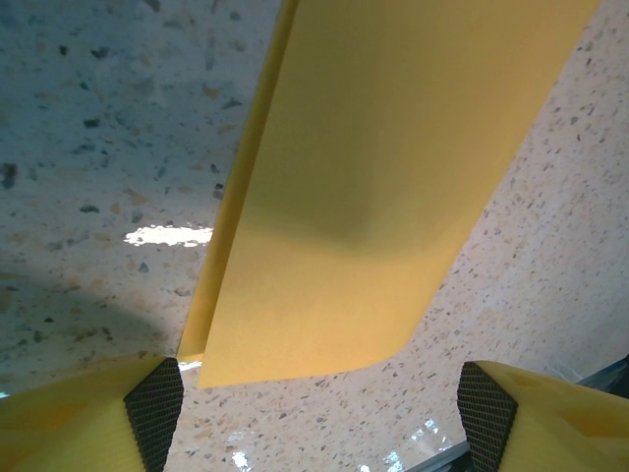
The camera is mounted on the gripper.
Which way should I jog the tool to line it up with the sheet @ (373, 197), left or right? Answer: right
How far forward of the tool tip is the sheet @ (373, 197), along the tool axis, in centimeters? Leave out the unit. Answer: 3.2
